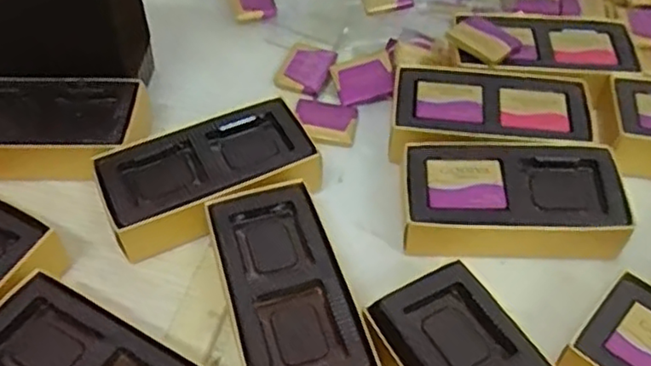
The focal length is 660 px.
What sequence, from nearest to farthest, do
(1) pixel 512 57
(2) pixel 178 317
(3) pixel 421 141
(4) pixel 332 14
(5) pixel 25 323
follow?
(5) pixel 25 323 < (2) pixel 178 317 < (3) pixel 421 141 < (1) pixel 512 57 < (4) pixel 332 14

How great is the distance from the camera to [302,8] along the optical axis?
1.564 feet

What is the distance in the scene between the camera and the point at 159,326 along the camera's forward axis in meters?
0.33

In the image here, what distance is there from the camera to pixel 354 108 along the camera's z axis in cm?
42.0

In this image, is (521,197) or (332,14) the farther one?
(332,14)

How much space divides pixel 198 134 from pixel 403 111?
11.8cm

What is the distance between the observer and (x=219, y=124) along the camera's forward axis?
0.38m

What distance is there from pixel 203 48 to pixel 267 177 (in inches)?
6.30

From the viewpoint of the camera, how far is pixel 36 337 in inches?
11.65

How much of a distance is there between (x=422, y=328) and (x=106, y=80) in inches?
9.35

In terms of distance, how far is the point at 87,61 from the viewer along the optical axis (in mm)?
393

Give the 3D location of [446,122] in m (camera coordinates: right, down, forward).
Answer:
(0.070, -0.035, 0.378)

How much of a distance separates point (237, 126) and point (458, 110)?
0.13 m

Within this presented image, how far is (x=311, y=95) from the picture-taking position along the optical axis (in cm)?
43.0

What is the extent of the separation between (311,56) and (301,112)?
0.05 meters

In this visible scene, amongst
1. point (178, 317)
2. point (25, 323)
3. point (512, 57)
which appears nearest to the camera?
point (25, 323)

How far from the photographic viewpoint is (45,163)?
0.38 m

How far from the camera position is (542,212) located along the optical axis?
0.33 meters

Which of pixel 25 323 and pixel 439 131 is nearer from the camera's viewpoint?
pixel 25 323

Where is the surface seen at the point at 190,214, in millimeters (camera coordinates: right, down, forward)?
(-70, 17, 342)

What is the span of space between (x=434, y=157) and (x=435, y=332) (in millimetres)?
104

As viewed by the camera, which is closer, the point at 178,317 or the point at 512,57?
the point at 178,317

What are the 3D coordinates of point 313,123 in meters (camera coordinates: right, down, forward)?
(-0.008, -0.037, 0.412)
